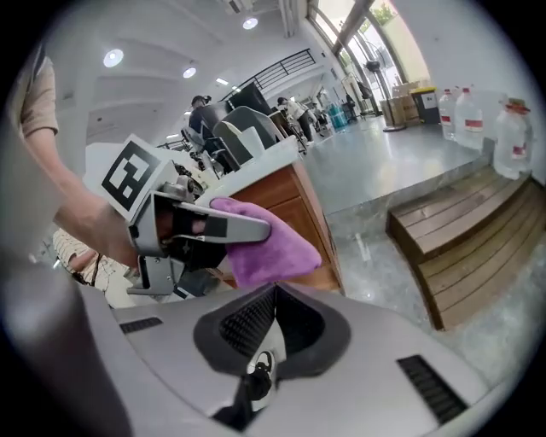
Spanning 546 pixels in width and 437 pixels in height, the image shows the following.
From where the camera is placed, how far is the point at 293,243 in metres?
0.161

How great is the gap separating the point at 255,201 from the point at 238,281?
0.631ft

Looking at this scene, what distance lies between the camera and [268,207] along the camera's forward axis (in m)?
0.310

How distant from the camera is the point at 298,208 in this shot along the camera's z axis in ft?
0.983

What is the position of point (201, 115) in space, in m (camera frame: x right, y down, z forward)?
(-0.727, -1.053, 0.965)

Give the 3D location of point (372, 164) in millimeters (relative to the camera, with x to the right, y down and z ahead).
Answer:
(874, -515, 940)

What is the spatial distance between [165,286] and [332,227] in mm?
865

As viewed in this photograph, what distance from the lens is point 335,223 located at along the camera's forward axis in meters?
0.789

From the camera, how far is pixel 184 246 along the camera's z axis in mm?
127

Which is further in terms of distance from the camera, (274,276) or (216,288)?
(216,288)

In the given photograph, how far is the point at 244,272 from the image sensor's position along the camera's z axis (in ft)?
0.516

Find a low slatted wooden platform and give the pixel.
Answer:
(464, 235)

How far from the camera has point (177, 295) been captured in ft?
4.561

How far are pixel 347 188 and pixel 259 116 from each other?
80.7 cm

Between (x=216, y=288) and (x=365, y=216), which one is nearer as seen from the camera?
(x=365, y=216)

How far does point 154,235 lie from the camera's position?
3.22 inches

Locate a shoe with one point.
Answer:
[256,369]

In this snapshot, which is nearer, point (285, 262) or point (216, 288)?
point (285, 262)

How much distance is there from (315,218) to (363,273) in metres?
0.645
